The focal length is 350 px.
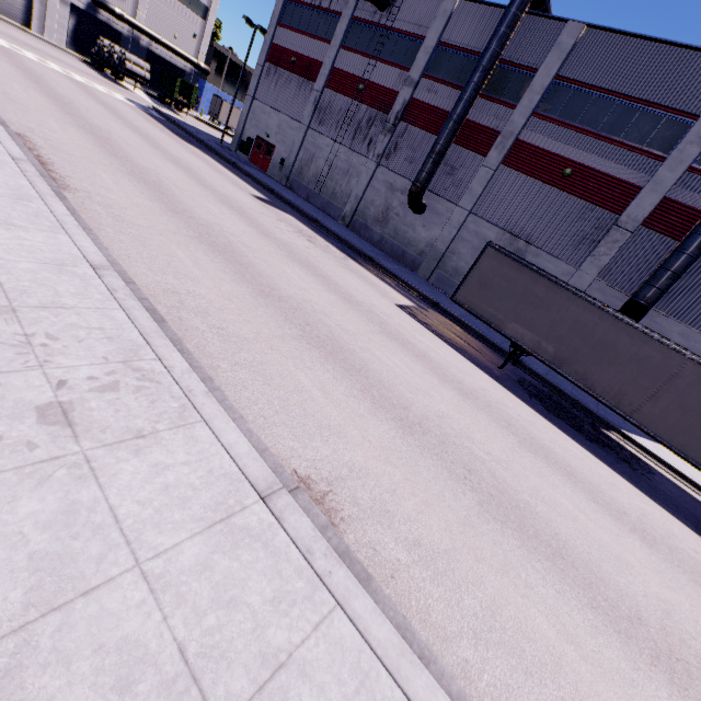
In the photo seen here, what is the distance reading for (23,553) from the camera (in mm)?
2518

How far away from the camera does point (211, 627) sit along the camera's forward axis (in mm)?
2684

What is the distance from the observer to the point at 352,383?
7473mm

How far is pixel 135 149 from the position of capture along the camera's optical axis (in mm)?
15938

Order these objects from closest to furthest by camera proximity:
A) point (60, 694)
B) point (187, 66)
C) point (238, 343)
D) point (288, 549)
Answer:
point (60, 694), point (288, 549), point (238, 343), point (187, 66)

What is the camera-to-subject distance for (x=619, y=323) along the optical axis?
1200 centimetres

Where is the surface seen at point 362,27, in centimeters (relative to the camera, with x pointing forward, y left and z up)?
(2541, -83, 2338)

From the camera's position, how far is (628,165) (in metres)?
17.4

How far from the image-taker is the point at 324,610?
3.17 meters

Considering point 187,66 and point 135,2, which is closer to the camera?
point 135,2

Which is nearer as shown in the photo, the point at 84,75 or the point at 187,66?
the point at 84,75

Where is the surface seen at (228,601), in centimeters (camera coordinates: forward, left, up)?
(287, 100, -206)

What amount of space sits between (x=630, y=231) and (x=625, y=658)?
1908 centimetres

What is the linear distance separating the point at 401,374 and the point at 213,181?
15.8m

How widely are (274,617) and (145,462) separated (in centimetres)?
190

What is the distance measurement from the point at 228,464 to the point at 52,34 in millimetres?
58849

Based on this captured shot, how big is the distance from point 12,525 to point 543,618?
5.94 m

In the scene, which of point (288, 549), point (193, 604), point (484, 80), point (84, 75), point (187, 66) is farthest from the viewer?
point (187, 66)

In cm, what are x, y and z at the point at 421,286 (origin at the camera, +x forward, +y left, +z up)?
(2067, -417, 378)

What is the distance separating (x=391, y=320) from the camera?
42.2 ft

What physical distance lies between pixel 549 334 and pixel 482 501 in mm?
9361

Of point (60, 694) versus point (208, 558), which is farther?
point (208, 558)

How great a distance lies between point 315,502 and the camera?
4.46 m
